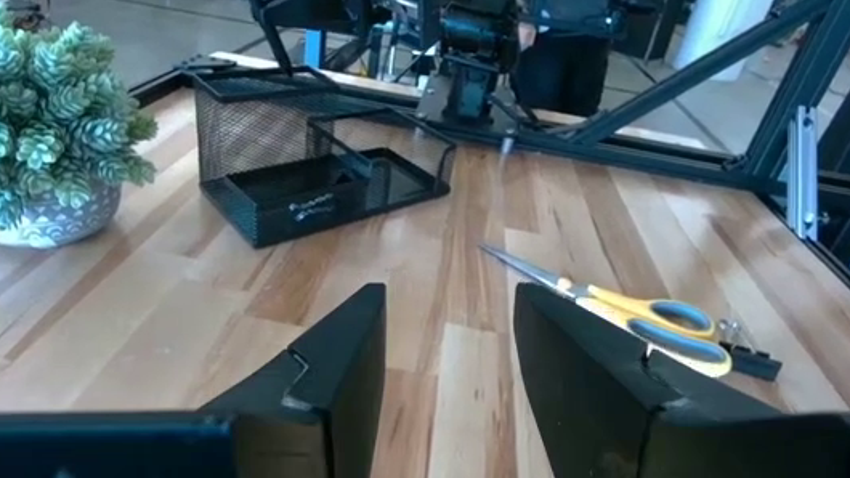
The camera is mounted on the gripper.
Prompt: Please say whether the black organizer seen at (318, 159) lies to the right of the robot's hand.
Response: No

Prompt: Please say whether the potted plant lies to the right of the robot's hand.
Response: No

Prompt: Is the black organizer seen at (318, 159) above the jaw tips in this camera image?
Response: Yes.

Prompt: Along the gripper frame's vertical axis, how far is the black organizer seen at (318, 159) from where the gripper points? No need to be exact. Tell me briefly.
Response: You'd move 5 cm down.

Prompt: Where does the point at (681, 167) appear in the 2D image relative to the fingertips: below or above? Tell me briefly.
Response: The point at (681, 167) appears above the fingertips in the 2D image.

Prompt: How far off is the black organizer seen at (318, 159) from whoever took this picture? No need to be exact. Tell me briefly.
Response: That's 46 cm.

